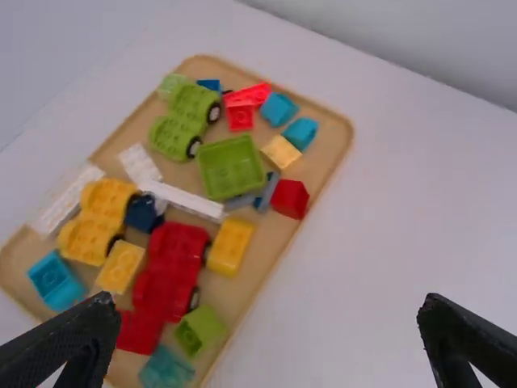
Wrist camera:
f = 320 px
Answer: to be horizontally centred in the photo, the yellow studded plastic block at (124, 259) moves right.
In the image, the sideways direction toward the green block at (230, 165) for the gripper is left.
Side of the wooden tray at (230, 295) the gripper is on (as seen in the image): right
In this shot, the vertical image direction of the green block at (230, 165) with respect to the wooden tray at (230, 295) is up.
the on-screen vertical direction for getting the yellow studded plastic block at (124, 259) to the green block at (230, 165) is up
